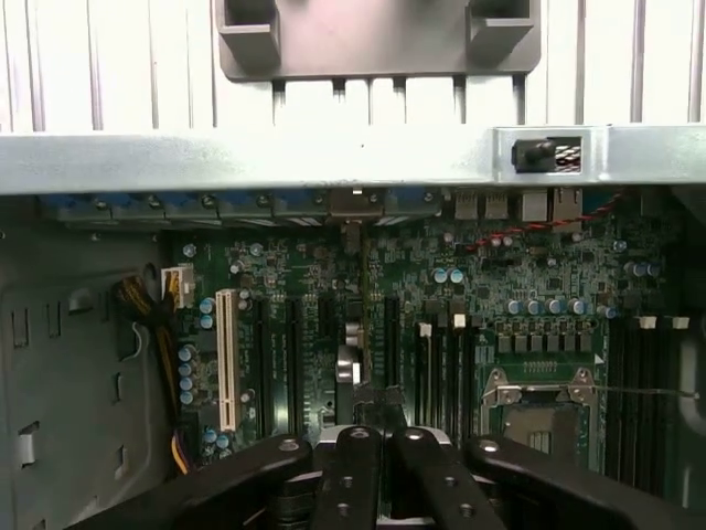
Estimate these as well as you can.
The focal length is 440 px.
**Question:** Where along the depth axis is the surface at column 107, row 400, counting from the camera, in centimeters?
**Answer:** 20.9 centimeters from the camera.

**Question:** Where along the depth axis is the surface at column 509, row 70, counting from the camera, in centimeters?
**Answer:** 28.4 centimeters from the camera.

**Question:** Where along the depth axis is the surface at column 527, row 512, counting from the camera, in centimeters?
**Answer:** 9.4 centimeters from the camera.

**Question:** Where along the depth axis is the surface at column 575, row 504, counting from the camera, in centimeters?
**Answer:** 8.5 centimeters from the camera.

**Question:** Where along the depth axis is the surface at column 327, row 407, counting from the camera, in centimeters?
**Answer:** 27.8 centimeters from the camera.

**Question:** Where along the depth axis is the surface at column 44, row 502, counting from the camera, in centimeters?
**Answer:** 16.5 centimeters from the camera.

